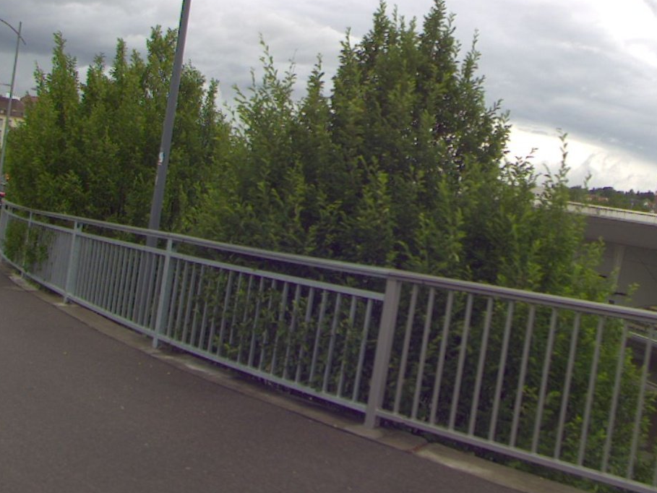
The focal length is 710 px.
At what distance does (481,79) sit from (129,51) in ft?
20.0

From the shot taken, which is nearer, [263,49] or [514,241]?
[514,241]

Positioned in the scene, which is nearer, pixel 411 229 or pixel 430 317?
pixel 430 317

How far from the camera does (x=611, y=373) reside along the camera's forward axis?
530cm

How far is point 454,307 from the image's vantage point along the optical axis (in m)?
4.50

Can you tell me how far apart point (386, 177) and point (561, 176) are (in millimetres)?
1754

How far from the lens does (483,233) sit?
522 centimetres

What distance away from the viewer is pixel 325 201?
209 inches

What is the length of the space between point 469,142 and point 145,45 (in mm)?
6582

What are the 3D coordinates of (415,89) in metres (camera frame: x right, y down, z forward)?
(0.72, -1.24, 5.81)

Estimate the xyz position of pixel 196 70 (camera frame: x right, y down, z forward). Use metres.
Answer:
(-1.99, -2.57, 10.86)

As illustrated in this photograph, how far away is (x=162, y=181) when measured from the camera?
863 cm

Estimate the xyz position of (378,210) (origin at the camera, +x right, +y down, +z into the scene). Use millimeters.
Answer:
(380, -261, 5350)

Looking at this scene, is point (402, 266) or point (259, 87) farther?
point (259, 87)

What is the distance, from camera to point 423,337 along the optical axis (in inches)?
191

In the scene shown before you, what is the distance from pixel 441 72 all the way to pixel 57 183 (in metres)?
5.66

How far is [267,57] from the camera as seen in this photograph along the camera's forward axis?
19.0ft

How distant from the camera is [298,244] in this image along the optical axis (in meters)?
5.31

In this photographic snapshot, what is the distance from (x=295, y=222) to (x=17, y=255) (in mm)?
7296

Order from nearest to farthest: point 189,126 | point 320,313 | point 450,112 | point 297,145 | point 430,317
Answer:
point 430,317
point 320,313
point 297,145
point 450,112
point 189,126

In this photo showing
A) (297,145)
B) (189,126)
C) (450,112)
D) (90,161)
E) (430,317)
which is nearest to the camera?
(430,317)

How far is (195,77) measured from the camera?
1084cm

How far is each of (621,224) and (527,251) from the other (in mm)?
18908
